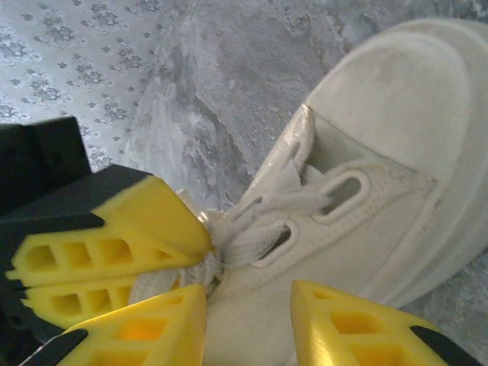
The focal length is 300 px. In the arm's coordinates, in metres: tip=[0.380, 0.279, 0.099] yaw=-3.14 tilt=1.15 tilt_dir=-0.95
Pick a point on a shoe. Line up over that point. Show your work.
Shoe: pixel (364, 202)
Spot straight below the gripper: (385, 297)
Offset right in the picture ≈ 0.030 m (as if seen from straight overhead; perspective puts the point's pixel left of the landing spot)
Offset up in the picture ≈ 0.028 m
Picture right, in the arm's axes = (cos(yaw), sin(yaw)) = (cos(-3.14), sin(-3.14)) = (-1.000, -0.002)
Picture up, in the arm's axes = (-sin(yaw), cos(yaw)) = (0.002, -1.000)
Move = offset right · picture right + offset up · picture up = 0.030 · (-1.000, -0.002) + 0.028 · (0.002, -1.000) = (-0.030, -0.028) m
Target = tip + move = (0.380, 0.279) + (-0.030, -0.028) = (0.350, 0.251) m
Distance to move = √((-0.030)² + (-0.028)²) = 0.041 m
Lined up already (within 0.02 m)? 0.041 ≥ 0.02, so no
